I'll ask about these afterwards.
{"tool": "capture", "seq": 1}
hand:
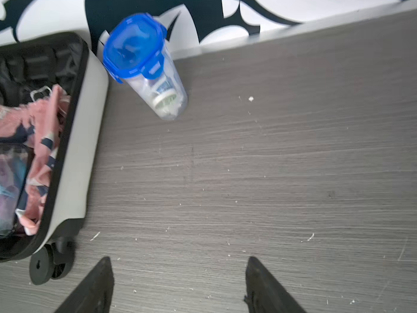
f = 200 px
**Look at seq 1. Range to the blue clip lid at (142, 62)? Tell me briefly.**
I'd estimate 9.2 inches.

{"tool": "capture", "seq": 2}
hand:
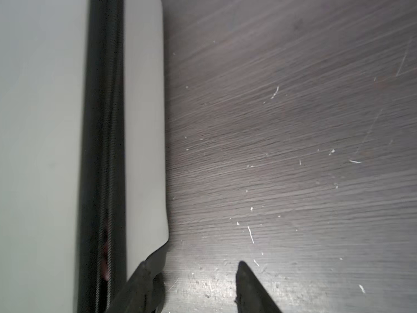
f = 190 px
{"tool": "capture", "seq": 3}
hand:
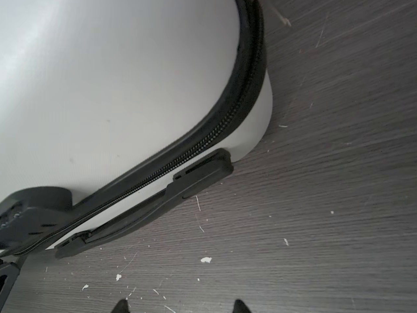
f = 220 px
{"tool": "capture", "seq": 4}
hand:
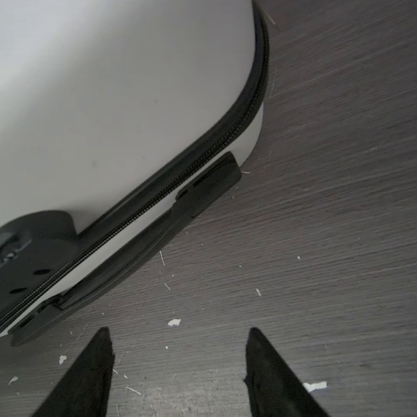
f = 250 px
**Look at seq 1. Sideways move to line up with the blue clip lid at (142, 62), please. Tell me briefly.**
Close to 1.7 inches to the left.

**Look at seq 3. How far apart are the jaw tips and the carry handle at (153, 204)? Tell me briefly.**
Distance is 3.7 inches.

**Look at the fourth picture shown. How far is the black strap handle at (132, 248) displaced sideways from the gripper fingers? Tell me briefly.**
Estimate: 1.3 inches to the left.

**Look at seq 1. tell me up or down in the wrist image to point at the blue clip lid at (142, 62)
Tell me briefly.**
Should be up.

